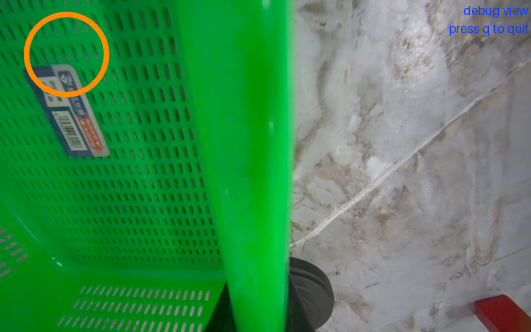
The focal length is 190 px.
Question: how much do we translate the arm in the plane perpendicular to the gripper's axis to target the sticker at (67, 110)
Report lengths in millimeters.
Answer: left 123 millimetres and up 67 millimetres

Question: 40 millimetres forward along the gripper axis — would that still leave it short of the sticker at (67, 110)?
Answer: yes

